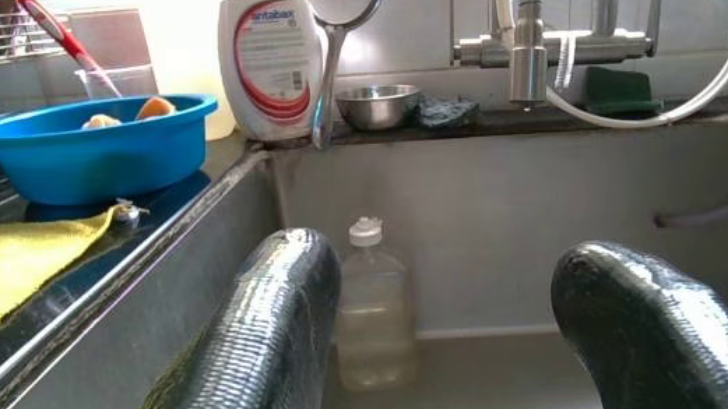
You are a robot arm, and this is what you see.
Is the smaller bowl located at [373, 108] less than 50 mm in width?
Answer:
no
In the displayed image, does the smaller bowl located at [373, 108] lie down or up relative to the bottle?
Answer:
up
